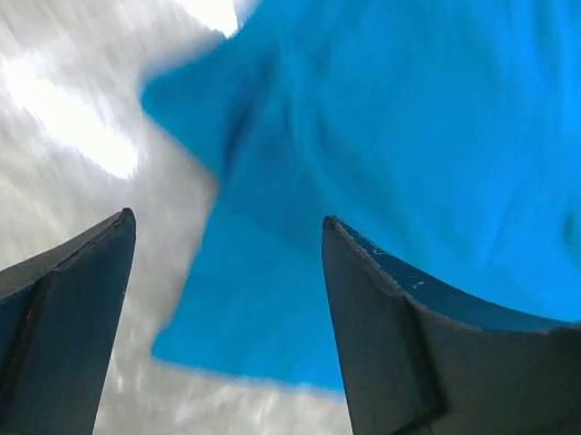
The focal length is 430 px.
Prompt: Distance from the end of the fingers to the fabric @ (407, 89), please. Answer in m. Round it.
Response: 0.15 metres away.

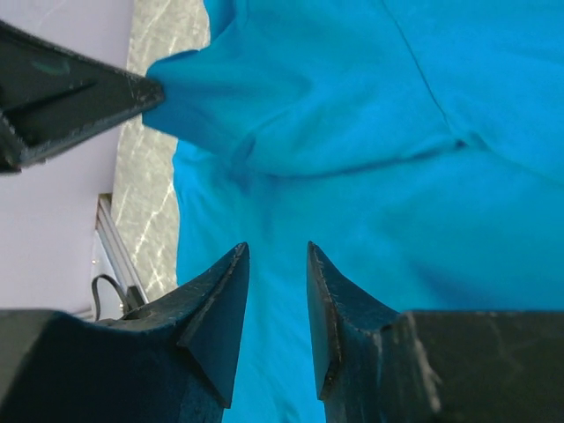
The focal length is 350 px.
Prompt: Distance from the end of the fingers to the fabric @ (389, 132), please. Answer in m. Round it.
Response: 0.07 metres away.

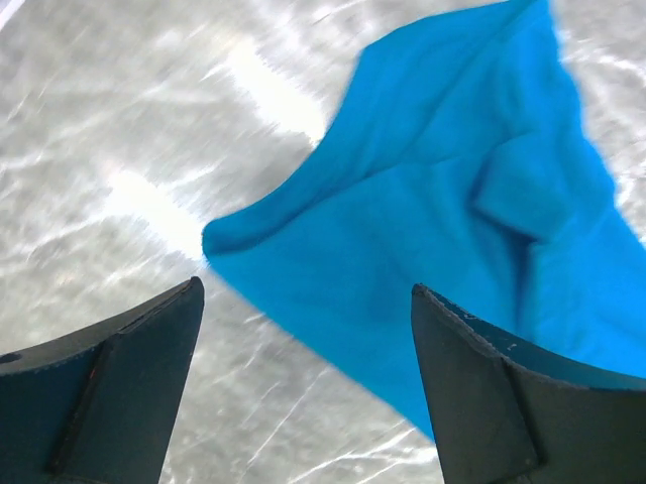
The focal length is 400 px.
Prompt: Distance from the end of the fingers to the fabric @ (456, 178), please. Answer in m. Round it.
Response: 0.15 metres away.

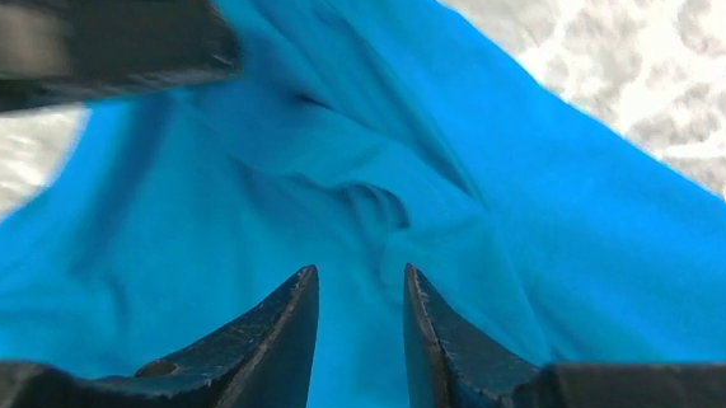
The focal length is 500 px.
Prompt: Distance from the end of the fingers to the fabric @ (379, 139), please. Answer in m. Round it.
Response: 0.05 metres away.

